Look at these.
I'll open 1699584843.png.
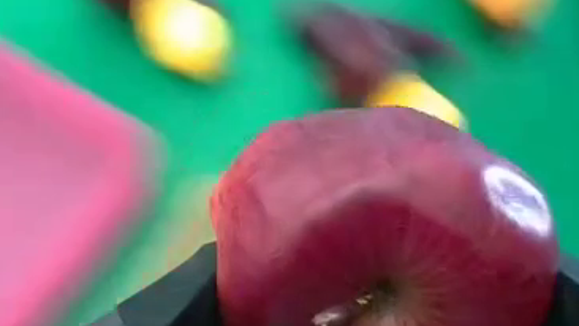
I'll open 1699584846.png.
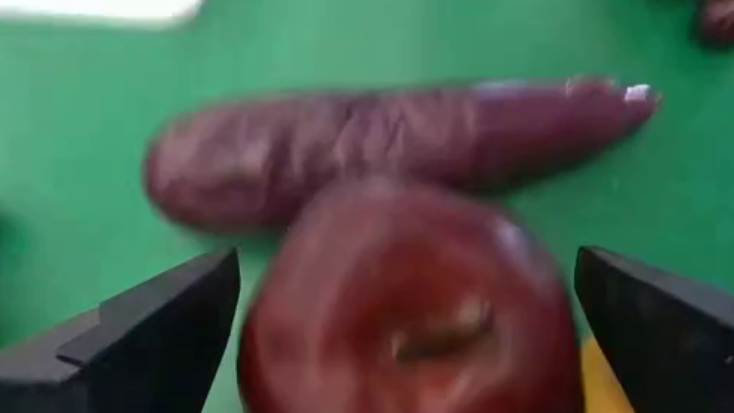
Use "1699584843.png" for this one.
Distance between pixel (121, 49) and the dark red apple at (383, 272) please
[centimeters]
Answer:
42.0 cm
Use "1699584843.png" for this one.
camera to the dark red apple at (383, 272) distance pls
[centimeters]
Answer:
7.7 cm
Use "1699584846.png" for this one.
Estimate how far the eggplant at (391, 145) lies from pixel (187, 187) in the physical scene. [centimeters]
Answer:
5.5 cm
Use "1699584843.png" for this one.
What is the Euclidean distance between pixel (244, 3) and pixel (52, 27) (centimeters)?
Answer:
16.7 cm
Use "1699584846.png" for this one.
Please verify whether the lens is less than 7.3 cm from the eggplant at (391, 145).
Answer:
no
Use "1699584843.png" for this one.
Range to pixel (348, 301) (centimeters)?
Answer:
7.8 cm
